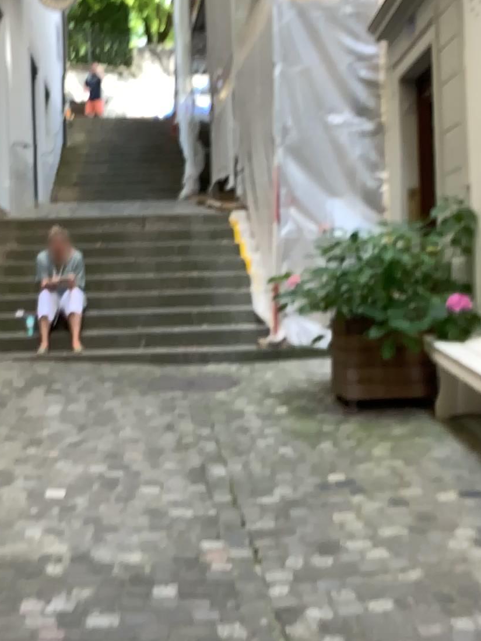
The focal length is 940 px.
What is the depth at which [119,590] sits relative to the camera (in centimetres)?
314

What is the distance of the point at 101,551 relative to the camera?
11.5 ft

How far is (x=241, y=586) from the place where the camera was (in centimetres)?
319

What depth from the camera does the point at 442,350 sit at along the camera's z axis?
4657 mm

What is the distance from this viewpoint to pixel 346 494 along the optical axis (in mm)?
4081

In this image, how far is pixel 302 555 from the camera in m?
3.43
